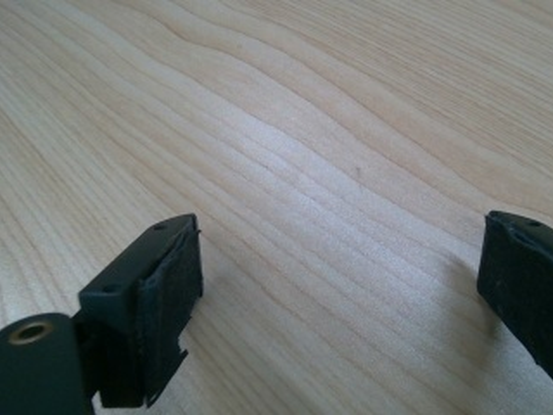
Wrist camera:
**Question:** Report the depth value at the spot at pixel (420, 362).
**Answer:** Roughly 0.091 m from the viewpoint.

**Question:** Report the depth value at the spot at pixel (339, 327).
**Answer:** Roughly 0.097 m from the viewpoint.

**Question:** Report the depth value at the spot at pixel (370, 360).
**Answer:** Roughly 0.093 m from the viewpoint.

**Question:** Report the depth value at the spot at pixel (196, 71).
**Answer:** Roughly 0.148 m from the viewpoint.

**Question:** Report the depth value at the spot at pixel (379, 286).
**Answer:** Roughly 0.102 m from the viewpoint.

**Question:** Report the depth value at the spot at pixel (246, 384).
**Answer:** Roughly 0.093 m from the viewpoint.

